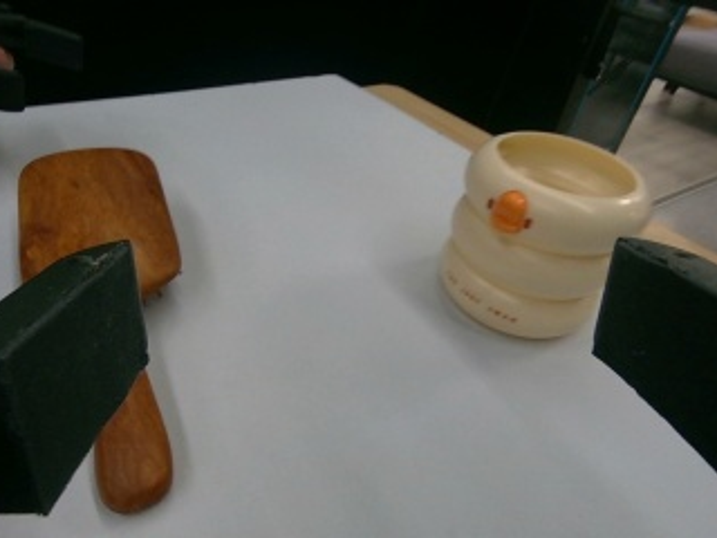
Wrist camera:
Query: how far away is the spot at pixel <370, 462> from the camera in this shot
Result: About 23.0 centimeters.
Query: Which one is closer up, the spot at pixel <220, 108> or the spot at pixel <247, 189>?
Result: The spot at pixel <247, 189> is in front.
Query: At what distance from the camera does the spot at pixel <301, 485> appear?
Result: Somewhere near 21.6 centimeters.
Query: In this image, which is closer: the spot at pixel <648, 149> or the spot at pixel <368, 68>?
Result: The spot at pixel <368, 68> is closest.
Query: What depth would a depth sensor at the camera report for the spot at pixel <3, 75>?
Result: The depth is 31.9 centimeters.
